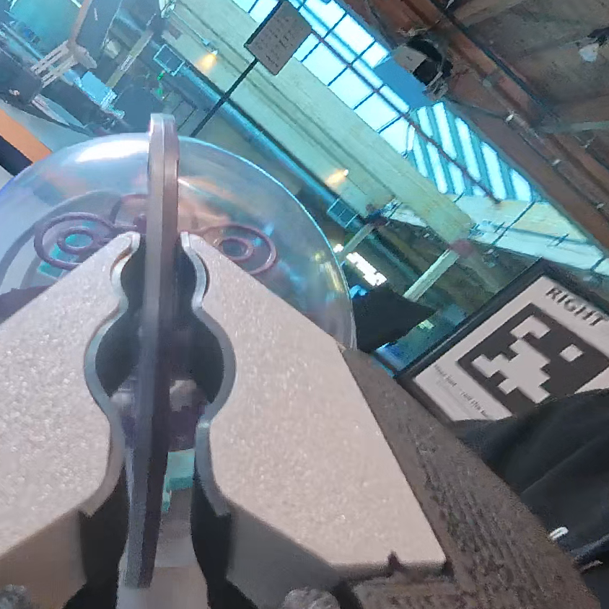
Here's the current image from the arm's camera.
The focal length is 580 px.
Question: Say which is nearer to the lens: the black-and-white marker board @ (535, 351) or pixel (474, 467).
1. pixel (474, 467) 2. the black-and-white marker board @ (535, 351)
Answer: 1

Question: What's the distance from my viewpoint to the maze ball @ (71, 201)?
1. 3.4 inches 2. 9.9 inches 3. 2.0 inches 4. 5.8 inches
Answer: 4

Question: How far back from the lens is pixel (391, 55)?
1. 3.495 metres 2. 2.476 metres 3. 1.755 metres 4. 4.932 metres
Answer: 4

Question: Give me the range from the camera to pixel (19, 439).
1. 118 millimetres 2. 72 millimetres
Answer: 2

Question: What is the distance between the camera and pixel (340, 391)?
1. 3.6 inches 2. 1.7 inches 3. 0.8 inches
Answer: 1

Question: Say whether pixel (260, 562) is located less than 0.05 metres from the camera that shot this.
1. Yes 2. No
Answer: 2

